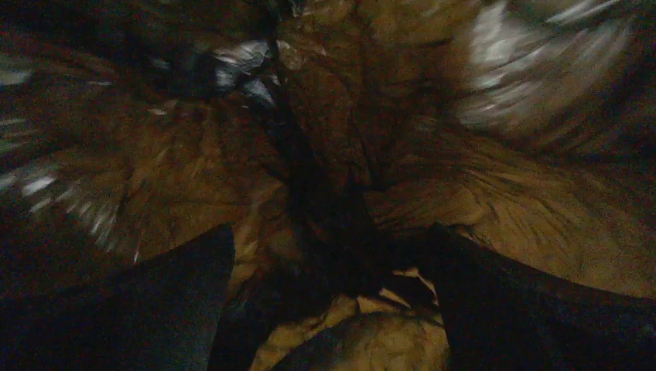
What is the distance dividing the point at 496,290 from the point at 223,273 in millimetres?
99

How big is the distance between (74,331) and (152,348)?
2.8 cm

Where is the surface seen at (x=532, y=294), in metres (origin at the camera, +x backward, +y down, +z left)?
(-0.072, 0.023, -0.044)

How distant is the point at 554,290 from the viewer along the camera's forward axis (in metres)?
0.073

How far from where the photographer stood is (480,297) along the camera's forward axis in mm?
95

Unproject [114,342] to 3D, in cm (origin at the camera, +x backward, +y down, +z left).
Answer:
(-6.8, 3.1, 4.5)

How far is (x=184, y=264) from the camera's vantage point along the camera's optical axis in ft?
0.328

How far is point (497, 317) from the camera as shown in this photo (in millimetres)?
86

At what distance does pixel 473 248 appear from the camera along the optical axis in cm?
10.8

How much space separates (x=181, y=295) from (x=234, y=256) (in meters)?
0.051

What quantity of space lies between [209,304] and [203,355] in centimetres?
1.7

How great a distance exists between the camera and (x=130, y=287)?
78 mm

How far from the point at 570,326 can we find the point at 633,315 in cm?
1.3

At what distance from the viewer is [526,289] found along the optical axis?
7.6cm

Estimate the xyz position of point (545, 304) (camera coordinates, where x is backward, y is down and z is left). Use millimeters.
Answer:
(-66, 23, -43)

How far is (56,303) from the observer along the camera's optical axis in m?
0.061

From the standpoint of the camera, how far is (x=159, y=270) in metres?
0.091
